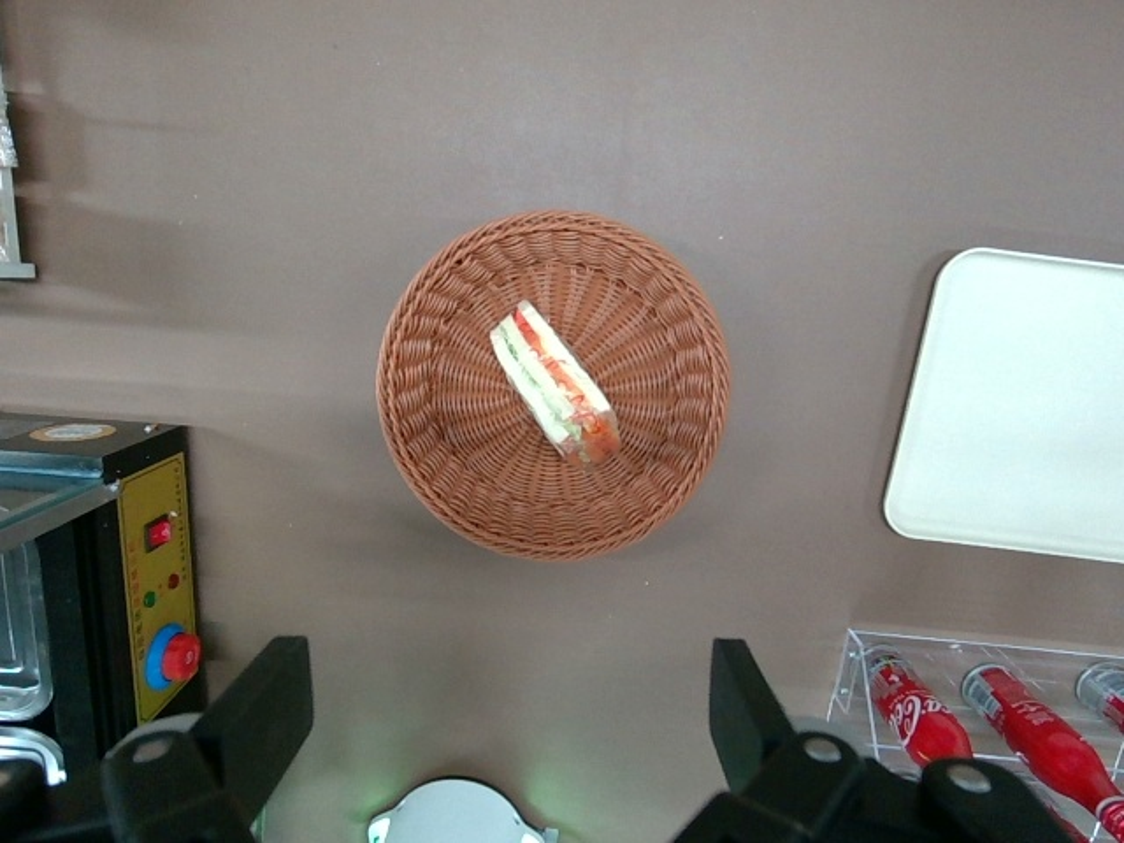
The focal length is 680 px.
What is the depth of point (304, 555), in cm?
66.9
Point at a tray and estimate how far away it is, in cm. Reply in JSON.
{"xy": [1028, 404], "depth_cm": 61.1}
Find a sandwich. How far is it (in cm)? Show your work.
Position in the image: (554, 385)
Edges: (527, 403), (581, 367)
Size in the image = √((581 − 527)² + (403 − 367)²) = 65 px
Physical size ≈ 5.0 cm
Depth = focal length × physical size ÷ size in the image = 680 × 5.0 ÷ 65 = 52.3 cm
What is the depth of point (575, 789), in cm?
72.1
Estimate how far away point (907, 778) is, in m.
0.106
